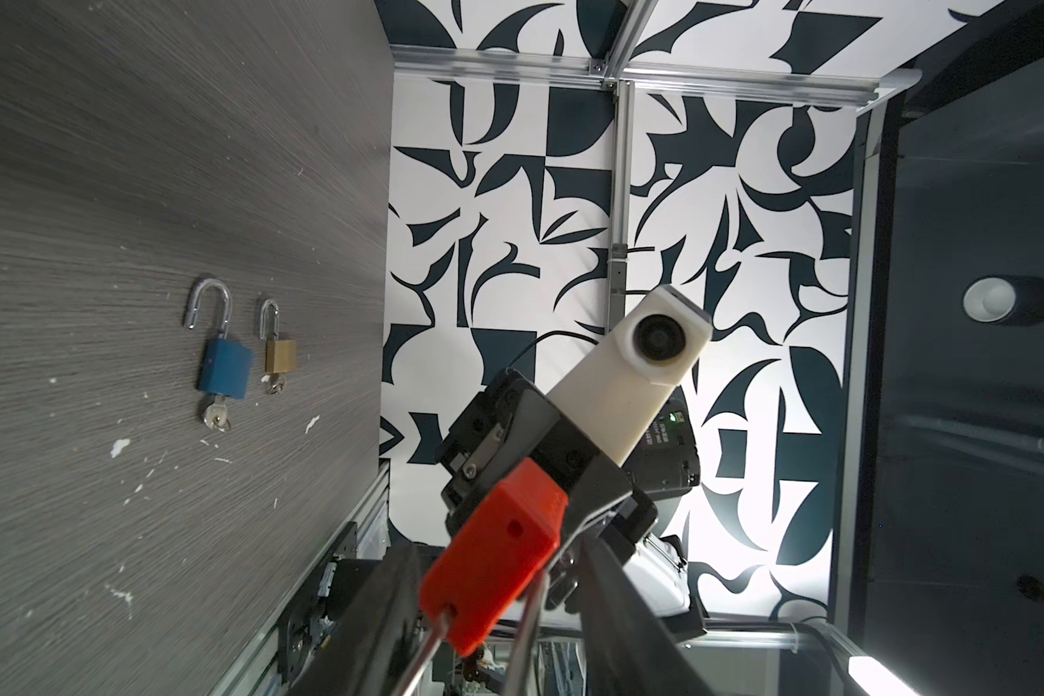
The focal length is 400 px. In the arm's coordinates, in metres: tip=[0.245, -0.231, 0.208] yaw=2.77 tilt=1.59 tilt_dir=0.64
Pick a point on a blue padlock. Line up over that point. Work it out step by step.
Blue padlock: at (227, 359)
Going straight down, the gripper lands at: (491, 567)
Gap right in the picture ≈ -0.144 m
Gap up in the picture ≈ -0.128 m (measured parallel to the ground, though from here the point appears above the landing spot)
Picture right, in the arm's axes = (cos(yaw), sin(yaw)) = (cos(2.77), sin(2.77)) = (-0.932, 0.363)
Picture up, in the arm's axes = (-sin(yaw), cos(yaw)) = (-0.363, -0.932)
Move = gap right × picture right + gap up × picture up = -0.144 × (-0.932, 0.363) + (-0.128) × (-0.363, -0.932) = (0.181, 0.067) m
Target = tip + move = (0.245, -0.231) + (0.181, 0.067) = (0.426, -0.164) m
Distance to move = √(0.181² + 0.067²) = 0.193 m
Lined up before moving (within 0.02 m)? 0.193 ≥ 0.02, so no
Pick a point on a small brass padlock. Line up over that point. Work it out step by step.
Small brass padlock: at (278, 347)
Going straight down, the gripper lands at: (491, 567)
Gap right in the picture ≈ -0.205 m
Gap up in the picture ≈ -0.172 m (measured parallel to the ground, though from here the point appears above the landing spot)
Picture right, in the arm's axes = (cos(yaw), sin(yaw)) = (cos(2.77), sin(2.77)) = (-0.932, 0.363)
Picture up, in the arm's axes = (-sin(yaw), cos(yaw)) = (-0.363, -0.932)
Move = gap right × picture right + gap up × picture up = -0.205 × (-0.932, 0.363) + (-0.172) × (-0.363, -0.932) = (0.253, 0.086) m
Target = tip + move = (0.245, -0.231) + (0.253, 0.086) = (0.498, -0.145) m
Distance to move = √(0.253² + 0.086²) = 0.267 m
Lined up before moving (within 0.02 m)? 0.267 ≥ 0.02, so no
